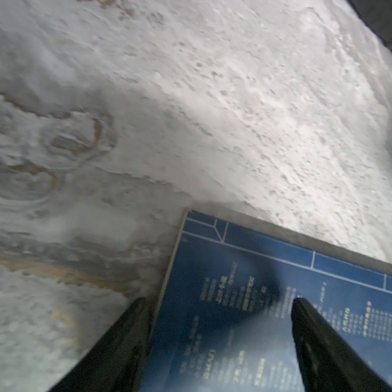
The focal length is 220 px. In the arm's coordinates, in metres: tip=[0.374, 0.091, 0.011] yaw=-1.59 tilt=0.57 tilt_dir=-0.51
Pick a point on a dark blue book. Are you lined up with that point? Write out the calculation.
Dark blue book: pixel (253, 259)
Where the gripper would land: (225, 314)
Error right in the picture ≈ 0.013 m
Error up in the picture ≈ 0.021 m
Picture right, in the arm's axes = (cos(yaw), sin(yaw)) = (cos(-1.59), sin(-1.59)) = (-0.019, -1.000)
Picture up, in the arm's axes = (-sin(yaw), cos(yaw)) = (1.000, -0.019)
Move = error right · picture right + error up · picture up = 0.013 · (-0.019, -1.000) + 0.021 · (1.000, -0.019) = (0.021, -0.013) m
New position = tip + move = (0.374, 0.091) + (0.021, -0.013) = (0.395, 0.078) m
Distance to move = √(0.021² + (-0.013)²) = 0.025 m
Lined up (within 0.02 m)? 0.025 ≥ 0.02, so no
